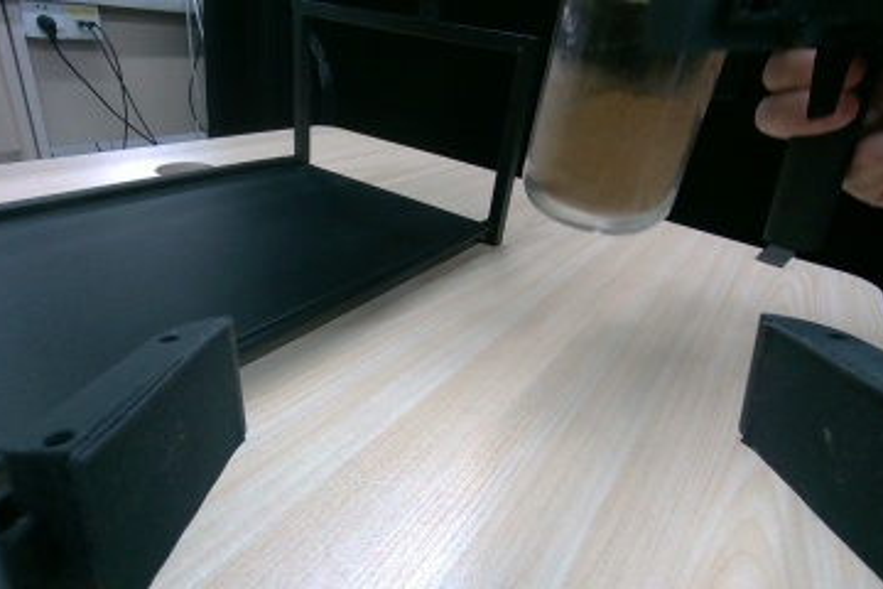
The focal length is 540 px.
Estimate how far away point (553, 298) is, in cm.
30.9
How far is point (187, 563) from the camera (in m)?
0.143
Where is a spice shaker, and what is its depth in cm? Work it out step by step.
Position in the image: (626, 92)
Edges: (539, 95), (694, 134)
Size in the image = √((694 - 539)² + (134 - 95)²) = 160 px
Physical size ≈ 5.4 cm
Distance from the camera = focal length × physical size / size in the image = 540 × 5.4 / 160 = 18.2 cm
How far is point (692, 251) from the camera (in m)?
0.408
